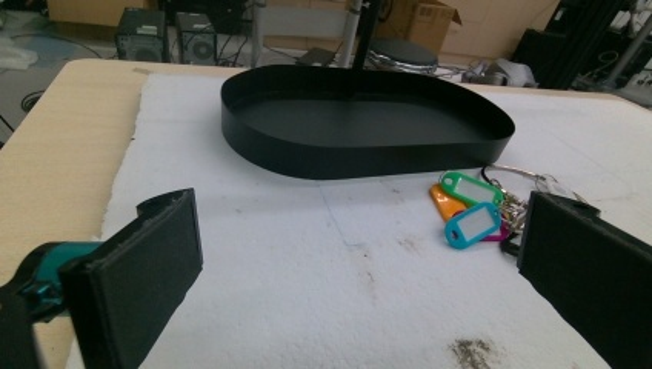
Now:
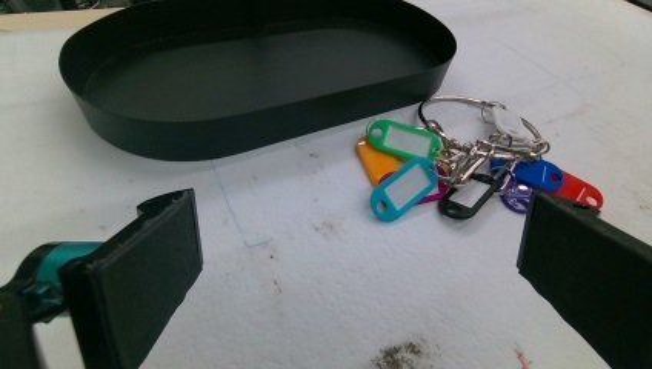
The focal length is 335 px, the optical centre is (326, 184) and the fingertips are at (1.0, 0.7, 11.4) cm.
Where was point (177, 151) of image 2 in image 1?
[289, 166]
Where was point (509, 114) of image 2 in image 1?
[562, 186]
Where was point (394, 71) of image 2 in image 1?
[459, 138]
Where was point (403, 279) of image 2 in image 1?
[472, 293]
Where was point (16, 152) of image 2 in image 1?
[177, 151]
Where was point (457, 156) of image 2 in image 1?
[516, 209]
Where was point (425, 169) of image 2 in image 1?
[490, 213]
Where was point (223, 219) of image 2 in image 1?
[327, 222]
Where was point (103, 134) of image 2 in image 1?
[236, 147]
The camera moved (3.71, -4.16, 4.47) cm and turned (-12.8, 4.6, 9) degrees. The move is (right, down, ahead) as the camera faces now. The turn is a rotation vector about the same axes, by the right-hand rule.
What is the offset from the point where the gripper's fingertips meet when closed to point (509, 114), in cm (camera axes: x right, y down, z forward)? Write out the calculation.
Match in image 1: (562, 186)
Lens distortion: small
Without the rotation = (562, 186) rotated by (12.8, -4.6, -9) degrees = (523, 77)
Shift in y = 77 - 114 = -37 px
Pixels from centre = 77 - 184 = -107 px
Depth = (focal length · move down - pixels from centre · move ahead) / shift = (335 · (-4.16) - (-107) · 4.47) / (-37) = (-1393.6 - (-478.29)) / (-37) = -915.31 / (-37) = 24.7 cm
Right of the camera ≈ 13.7 cm
Down from the camera ≈ -5.2 cm
Offset = (right, down, depth) - fingertips = (13.7, -5.2, 24.7) - (1.0, 0.7, 11.4) = (12.7, -5.9, 13.3) cm
Would closing now pinch that exact spot? no
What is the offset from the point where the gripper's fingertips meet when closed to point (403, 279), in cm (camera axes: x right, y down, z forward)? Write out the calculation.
Match in image 1: (472, 293)
Lens distortion: small
Without the rotation = (472, 293) rotated by (12.8, -4.6, -9) degrees = (445, 193)
Shift in y = 193 - 279 = -86 px
Pixels from centre = 193 - 184 = 9 px
Depth = (focal length · move down - pixels from centre · move ahead) / shift = (335 · (-4.16) - 9 · 4.47) / (-86) = (-1393.6 - 40.23) / (-86) = -1433.83 / (-86) = 16.7 cm
Right of the camera = (x - centre x) · depth / focal length = (403 - 326) · 16.7 / 335 = 3.8 cm
Down from the camera = (y - centre y) · depth / focal length = (279 - 184) · 16.7 / 335 = 4.7 cm
Offset = (right, down, depth) - fingertips = (3.8, 4.7, 16.7) - (1.0, 0.7, 11.4) = (2.8, 4.0, 5.3) cm
Would closing now pinch that exact spot? no
